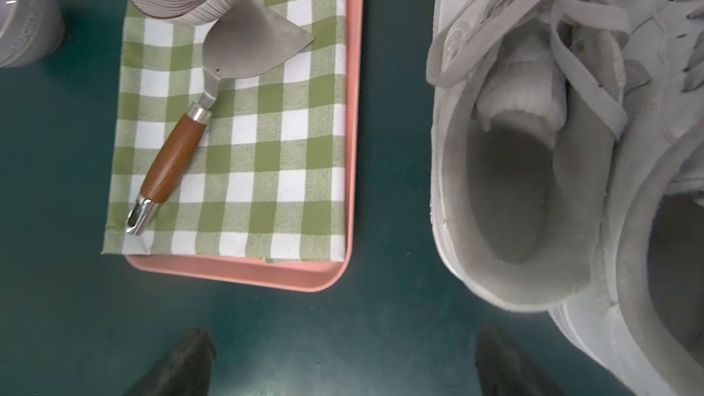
- If the gripper closed right now aiming at the shoe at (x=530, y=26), on which side of the shoe, from the camera's view, would the gripper close, right or left?
- left
- Which side of the gripper, right or left, faces away from the shoe in the camera image?
- left
